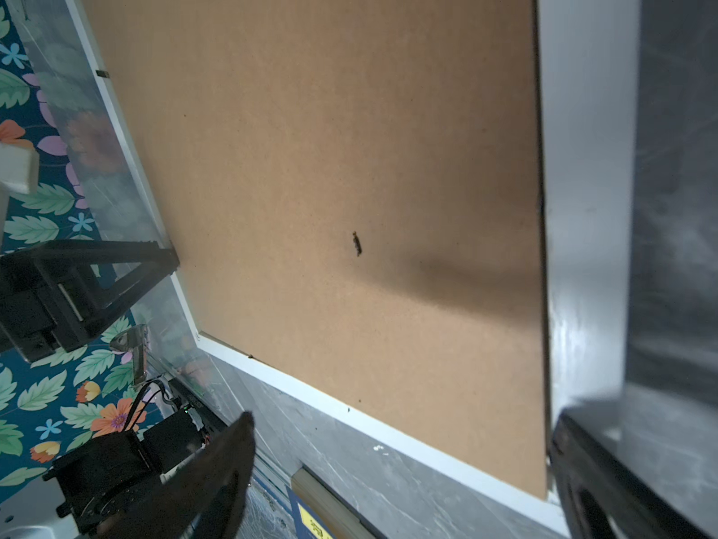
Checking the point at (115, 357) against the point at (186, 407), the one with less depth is the point at (186, 407).
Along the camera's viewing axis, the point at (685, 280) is 7.4 centimetres out.
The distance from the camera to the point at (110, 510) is 40.2 centimetres.
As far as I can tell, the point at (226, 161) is 17.2 centimetres from the camera.
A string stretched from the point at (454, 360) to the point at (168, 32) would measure 20.7 centimetres.
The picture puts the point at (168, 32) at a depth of 16.7 centimetres.
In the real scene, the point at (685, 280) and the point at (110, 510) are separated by 56.0 centimetres, point to point.
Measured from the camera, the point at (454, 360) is 12.4 centimetres away.
